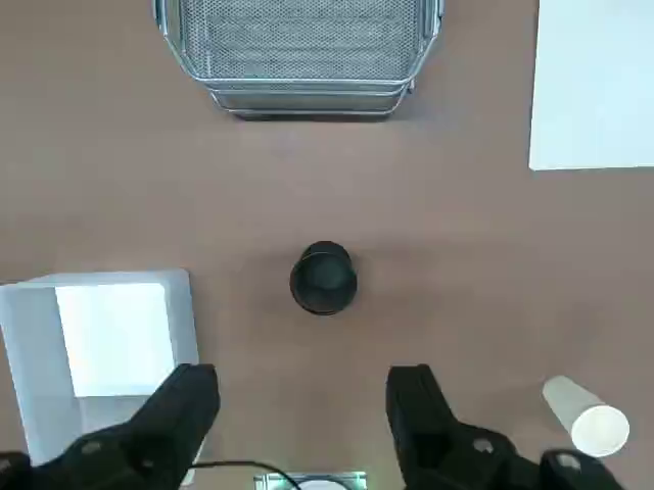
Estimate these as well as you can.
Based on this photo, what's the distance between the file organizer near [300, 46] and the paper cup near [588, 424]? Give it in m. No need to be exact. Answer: 0.67 m
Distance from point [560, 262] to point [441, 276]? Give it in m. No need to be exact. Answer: 0.19 m
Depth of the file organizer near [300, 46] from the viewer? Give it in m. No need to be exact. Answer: 0.55 m
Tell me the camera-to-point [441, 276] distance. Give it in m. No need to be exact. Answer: 0.62 m
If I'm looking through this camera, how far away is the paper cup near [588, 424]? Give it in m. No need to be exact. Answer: 0.55 m
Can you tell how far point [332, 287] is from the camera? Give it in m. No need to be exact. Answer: 0.62 m
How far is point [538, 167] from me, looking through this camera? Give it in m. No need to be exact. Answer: 0.59 m
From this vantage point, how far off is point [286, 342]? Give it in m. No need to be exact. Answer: 0.65 m
